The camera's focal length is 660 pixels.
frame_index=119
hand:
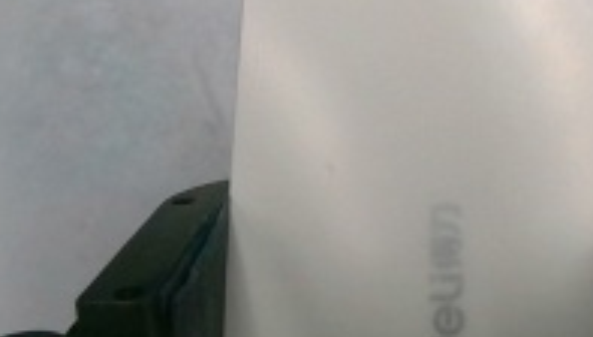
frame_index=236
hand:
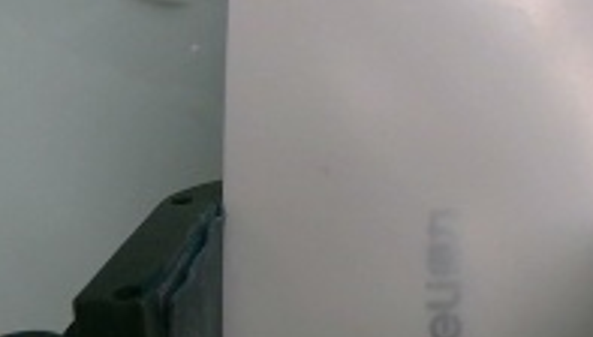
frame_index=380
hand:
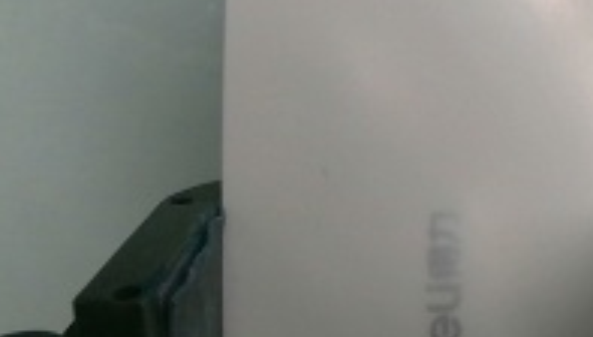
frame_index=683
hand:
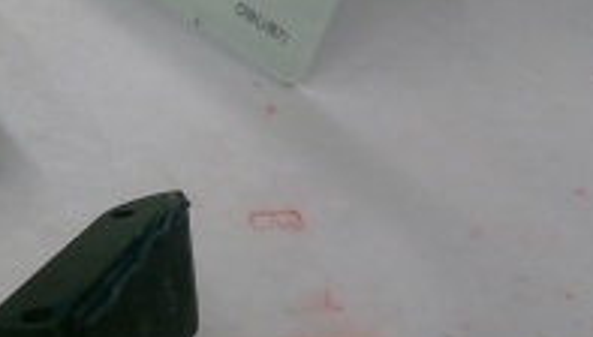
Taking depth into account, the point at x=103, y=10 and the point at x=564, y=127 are 6 inches apart.
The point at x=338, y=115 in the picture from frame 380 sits 4 inches from the camera.
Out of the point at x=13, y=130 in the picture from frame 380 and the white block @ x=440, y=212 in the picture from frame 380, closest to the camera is the white block @ x=440, y=212 in the picture from frame 380.
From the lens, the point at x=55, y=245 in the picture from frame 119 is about 7 inches away.
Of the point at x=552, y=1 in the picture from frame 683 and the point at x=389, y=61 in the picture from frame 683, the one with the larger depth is the point at x=552, y=1 in the picture from frame 683.
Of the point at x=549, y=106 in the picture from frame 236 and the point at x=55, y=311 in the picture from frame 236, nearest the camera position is the point at x=549, y=106 in the picture from frame 236.
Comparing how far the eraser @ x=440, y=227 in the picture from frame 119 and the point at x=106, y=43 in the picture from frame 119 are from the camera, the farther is the point at x=106, y=43 in the picture from frame 119.
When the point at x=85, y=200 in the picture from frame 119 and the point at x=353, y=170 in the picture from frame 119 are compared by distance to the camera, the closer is the point at x=353, y=170 in the picture from frame 119.
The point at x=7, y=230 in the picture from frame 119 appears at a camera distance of 7 inches.
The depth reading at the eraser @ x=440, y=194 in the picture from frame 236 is 4 inches.
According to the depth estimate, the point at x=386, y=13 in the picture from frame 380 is 4 inches from the camera.
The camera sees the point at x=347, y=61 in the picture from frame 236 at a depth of 4 inches.
